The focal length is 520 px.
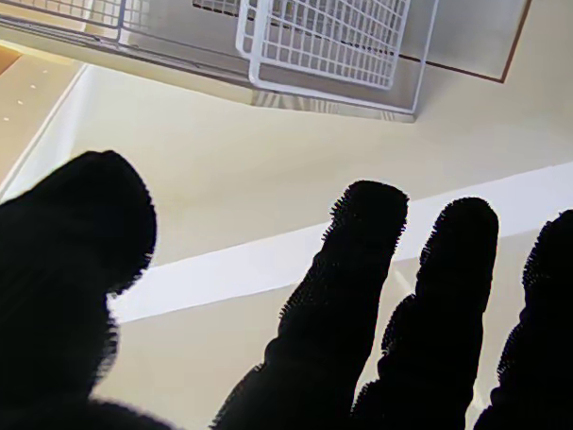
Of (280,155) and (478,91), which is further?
(280,155)

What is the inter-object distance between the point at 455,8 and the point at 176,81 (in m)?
0.285

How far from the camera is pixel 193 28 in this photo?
574 millimetres

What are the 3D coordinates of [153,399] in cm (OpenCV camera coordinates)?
(-14.4, 20.6, 60.7)

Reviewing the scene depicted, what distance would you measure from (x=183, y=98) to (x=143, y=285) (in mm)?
209

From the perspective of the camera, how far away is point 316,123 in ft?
1.633

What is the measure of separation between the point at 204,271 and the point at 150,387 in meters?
0.154

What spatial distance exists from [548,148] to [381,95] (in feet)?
0.493

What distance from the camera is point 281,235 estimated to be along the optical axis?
517 millimetres

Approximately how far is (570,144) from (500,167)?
0.197 ft

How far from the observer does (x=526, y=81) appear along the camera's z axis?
409 mm

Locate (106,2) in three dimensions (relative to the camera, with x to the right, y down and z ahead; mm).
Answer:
(-197, -239, 631)

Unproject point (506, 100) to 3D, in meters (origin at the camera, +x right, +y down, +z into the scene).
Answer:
(0.187, -0.097, 0.415)

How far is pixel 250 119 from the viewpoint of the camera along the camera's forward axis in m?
0.536

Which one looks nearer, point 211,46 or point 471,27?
point 471,27

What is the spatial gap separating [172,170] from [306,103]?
1.090 ft

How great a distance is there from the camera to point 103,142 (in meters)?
0.643

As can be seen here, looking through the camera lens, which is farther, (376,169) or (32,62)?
(32,62)

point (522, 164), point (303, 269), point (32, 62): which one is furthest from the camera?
point (32, 62)

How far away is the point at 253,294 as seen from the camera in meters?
0.534

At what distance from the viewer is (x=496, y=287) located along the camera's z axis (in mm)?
425

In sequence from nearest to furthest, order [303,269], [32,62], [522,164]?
[522,164], [303,269], [32,62]

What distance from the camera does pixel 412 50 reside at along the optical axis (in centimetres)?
44.7
